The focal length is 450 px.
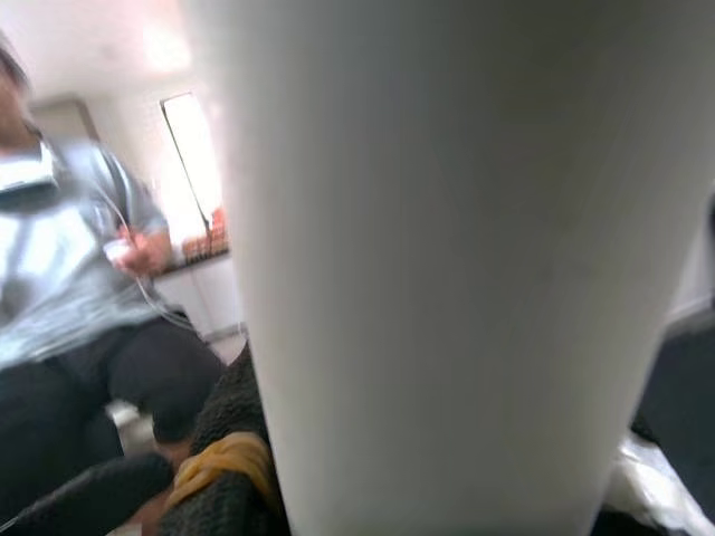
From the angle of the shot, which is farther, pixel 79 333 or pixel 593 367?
pixel 79 333

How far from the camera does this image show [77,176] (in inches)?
41.33

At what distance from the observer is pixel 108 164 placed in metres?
1.130

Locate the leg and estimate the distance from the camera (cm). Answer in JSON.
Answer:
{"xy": [446, 256], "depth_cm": 5.0}

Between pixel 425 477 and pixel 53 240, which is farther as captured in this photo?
pixel 53 240

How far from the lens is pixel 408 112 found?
46mm

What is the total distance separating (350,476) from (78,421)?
3.398ft

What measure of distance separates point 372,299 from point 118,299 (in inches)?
43.02

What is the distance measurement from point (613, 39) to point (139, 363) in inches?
39.87

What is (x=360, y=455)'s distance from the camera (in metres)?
0.061

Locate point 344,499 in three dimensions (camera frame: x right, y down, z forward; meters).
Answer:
(-0.002, 0.034, 0.065)

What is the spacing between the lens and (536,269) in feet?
0.166

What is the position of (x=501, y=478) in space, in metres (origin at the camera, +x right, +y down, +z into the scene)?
(0.018, 0.028, 0.058)

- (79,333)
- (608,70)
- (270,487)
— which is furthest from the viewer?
(79,333)

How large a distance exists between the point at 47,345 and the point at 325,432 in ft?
3.554

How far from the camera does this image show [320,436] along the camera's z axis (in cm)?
6.2

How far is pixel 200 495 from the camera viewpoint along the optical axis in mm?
66

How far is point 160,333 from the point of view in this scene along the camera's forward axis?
3.196 ft
